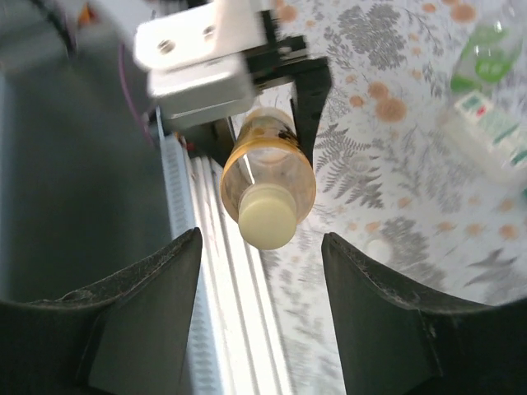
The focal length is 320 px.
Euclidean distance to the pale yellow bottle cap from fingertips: 0.7 in
